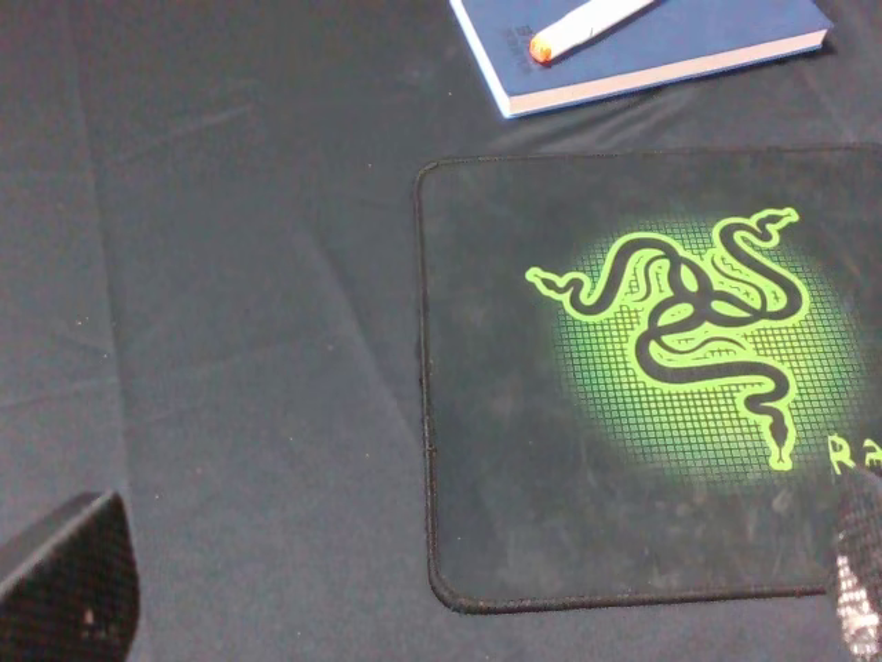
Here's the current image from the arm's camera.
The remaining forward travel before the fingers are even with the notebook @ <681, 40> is 16.8 inches.
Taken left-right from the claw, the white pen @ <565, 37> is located 2.6 inches right.
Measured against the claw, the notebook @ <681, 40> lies right.
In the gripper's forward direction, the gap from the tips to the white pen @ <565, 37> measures 16.1 inches.
